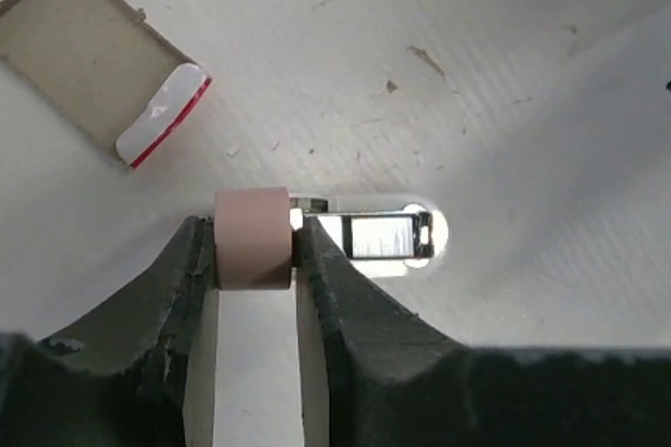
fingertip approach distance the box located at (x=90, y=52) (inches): 3
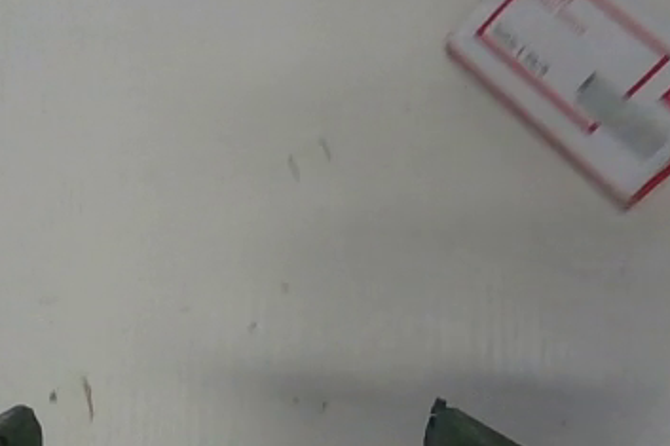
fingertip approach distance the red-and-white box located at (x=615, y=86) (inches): 4
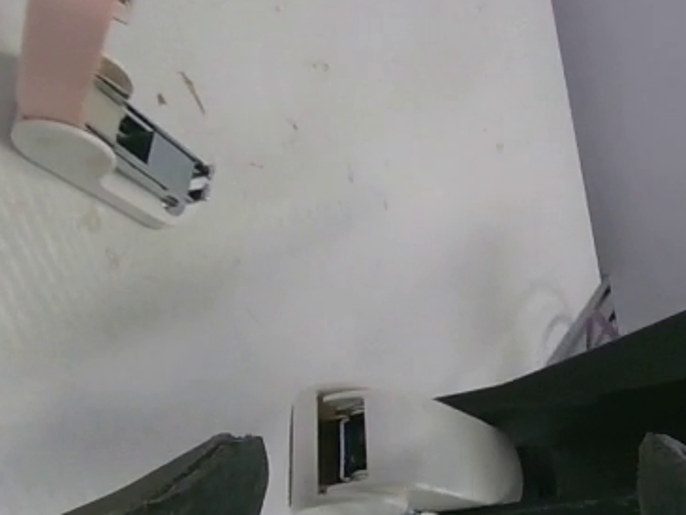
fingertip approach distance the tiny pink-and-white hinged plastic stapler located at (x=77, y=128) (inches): 3
